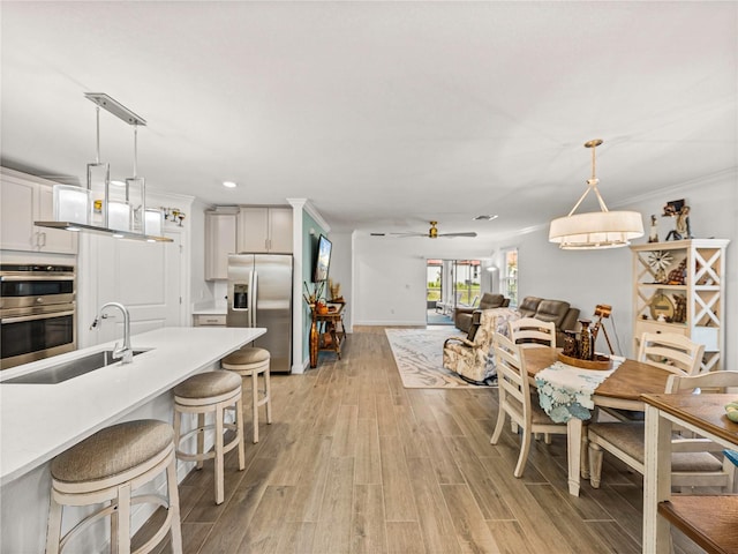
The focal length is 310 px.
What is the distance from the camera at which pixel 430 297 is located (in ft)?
32.2

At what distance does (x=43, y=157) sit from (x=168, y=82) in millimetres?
2134

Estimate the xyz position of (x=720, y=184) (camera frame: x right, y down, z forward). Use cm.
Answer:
(364, -96, 322)

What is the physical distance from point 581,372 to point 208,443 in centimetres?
293

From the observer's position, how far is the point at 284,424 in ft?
9.78

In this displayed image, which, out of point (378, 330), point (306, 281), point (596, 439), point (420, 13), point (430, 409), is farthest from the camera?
point (378, 330)

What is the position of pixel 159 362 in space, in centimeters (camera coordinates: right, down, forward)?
(-121, 50, 179)

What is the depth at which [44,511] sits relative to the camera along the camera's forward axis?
48.3 inches

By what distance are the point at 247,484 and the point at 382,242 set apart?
7029mm

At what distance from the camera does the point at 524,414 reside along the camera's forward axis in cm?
225

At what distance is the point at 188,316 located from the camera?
169 inches

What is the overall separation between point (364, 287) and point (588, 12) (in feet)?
25.3

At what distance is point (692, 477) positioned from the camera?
166 cm

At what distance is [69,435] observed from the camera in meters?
1.00

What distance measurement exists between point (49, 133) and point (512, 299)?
339 inches

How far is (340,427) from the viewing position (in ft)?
9.60

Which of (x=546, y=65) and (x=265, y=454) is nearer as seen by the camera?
(x=546, y=65)

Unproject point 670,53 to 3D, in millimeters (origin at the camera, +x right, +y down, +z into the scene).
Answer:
(1367, -1011, 1406)

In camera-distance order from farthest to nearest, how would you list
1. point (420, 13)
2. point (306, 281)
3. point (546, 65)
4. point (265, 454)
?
point (306, 281)
point (265, 454)
point (546, 65)
point (420, 13)

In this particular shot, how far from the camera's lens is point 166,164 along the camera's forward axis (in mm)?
2922

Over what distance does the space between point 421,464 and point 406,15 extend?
271cm

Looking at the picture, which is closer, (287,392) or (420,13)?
(420,13)

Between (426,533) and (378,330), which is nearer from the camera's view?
(426,533)
